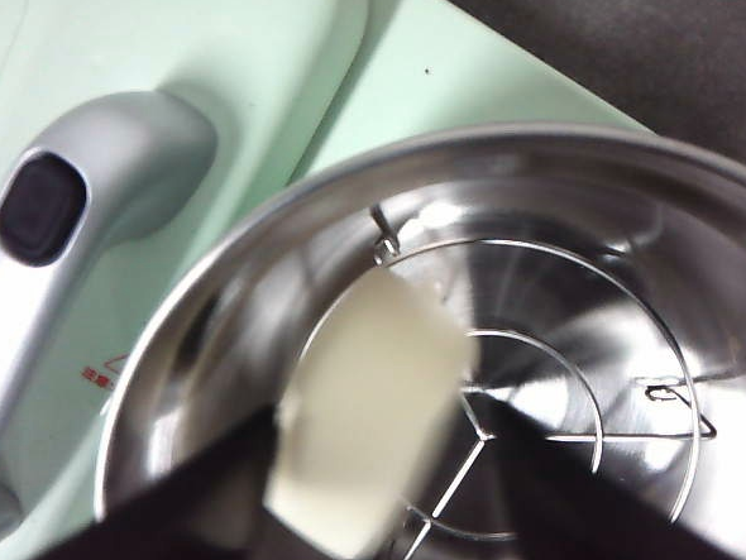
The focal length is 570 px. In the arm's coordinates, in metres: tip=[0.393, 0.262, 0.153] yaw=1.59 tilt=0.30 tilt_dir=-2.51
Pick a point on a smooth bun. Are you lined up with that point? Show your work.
Smooth bun: pixel (367, 416)
Going straight down, the gripper lands at: (387, 423)
Error right in the picture ≈ -0.002 m
Error up in the picture ≈ 0.005 m
Picture right, in the arm's axes = (cos(yaw), sin(yaw)) = (cos(1.59), sin(1.59)) = (-0.019, 1.000)
Picture up, in the arm's axes = (-sin(yaw), cos(yaw)) = (-1.000, -0.019)
Move = error right × picture right + error up × picture up = -0.002 × (-0.019, 1.000) + 0.005 × (-1.000, -0.019) = (-0.005, -0.002) m
Target = tip + move = (0.393, 0.262) + (-0.005, -0.002) = (0.388, 0.260) m
Distance to move = √((-0.005)² + (-0.002)²) = 0.005 m
Lined up (within 0.02 m)? 0.005 < 0.02, so yes
